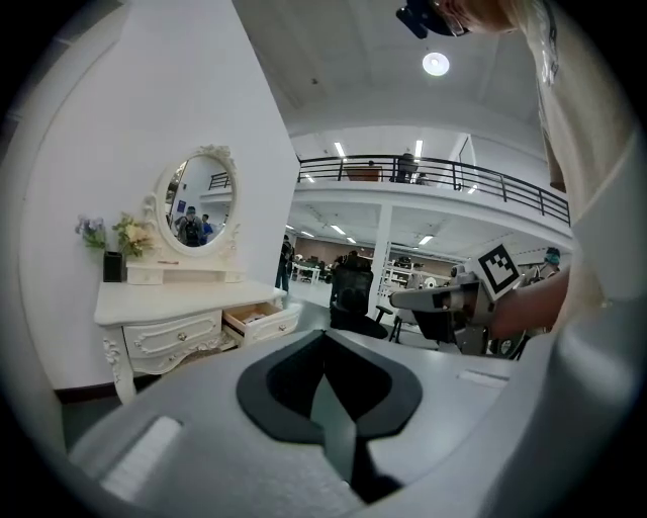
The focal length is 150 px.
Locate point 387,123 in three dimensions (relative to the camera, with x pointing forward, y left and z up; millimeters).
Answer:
(3215, -1748, 3610)

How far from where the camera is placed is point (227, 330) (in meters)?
0.62

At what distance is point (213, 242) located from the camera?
90.9 cm

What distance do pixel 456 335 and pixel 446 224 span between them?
4.38 m

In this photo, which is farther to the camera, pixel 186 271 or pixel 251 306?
pixel 251 306

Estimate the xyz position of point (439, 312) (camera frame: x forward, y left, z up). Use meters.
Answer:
(0.190, -0.174, -0.085)

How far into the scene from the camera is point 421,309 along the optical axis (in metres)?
0.20

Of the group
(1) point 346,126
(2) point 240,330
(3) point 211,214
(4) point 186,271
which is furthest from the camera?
(1) point 346,126

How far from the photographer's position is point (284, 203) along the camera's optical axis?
5.183 feet

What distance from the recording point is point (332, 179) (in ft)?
12.61

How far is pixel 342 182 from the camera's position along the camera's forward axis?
343.8 centimetres

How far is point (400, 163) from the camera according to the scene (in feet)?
10.56

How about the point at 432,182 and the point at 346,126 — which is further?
the point at 346,126

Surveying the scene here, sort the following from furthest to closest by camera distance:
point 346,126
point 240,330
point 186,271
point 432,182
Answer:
1. point 346,126
2. point 432,182
3. point 186,271
4. point 240,330

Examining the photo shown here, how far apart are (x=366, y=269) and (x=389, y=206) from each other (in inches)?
74.21

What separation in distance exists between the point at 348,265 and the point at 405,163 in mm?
3277

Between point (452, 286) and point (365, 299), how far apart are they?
6.009 feet

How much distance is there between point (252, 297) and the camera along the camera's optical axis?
0.80 meters

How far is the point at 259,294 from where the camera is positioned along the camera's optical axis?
87.8 centimetres

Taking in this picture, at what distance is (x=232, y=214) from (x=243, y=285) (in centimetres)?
52.1

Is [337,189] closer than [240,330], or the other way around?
[240,330]

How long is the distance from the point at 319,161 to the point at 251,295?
14.378 ft

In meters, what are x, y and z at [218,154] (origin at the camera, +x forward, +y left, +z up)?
(0.756, 0.671, 0.651)
